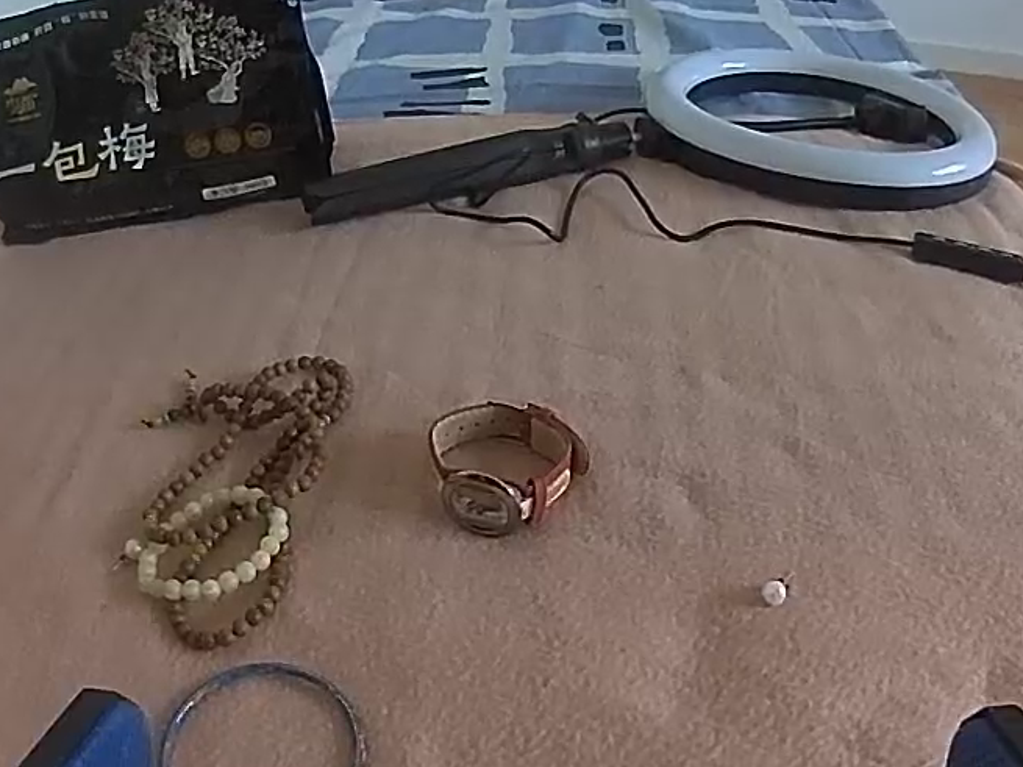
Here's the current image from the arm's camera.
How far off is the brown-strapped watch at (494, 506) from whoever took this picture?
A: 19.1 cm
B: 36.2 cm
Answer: B
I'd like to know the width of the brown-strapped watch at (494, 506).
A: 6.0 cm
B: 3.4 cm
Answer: A
